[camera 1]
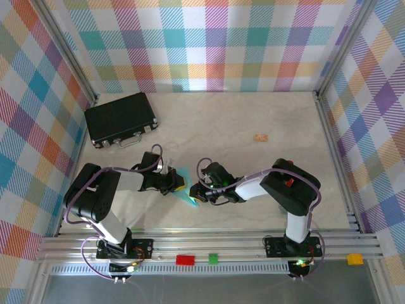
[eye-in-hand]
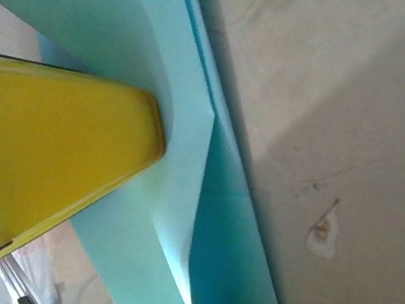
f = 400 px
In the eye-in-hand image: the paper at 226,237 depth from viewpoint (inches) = 3
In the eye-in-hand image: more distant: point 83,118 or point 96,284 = point 96,284
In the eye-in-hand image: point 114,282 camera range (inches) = 6
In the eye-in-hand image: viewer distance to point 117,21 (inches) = 3
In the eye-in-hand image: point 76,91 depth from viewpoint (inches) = 3
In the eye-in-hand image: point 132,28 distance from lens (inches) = 3
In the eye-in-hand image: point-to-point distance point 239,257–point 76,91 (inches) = 2
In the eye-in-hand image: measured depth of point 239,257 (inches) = 3
